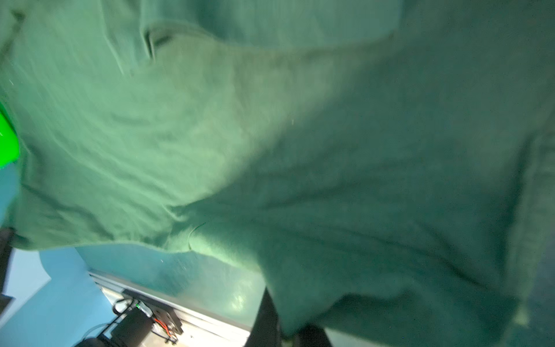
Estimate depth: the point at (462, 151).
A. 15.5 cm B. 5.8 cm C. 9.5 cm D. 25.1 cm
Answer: C
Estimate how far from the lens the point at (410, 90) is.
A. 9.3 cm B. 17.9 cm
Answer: A
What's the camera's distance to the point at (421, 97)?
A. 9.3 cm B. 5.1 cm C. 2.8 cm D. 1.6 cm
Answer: A
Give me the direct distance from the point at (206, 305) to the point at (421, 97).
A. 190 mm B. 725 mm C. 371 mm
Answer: C
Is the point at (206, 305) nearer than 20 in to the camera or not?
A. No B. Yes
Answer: B
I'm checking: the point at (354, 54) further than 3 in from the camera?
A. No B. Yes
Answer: B
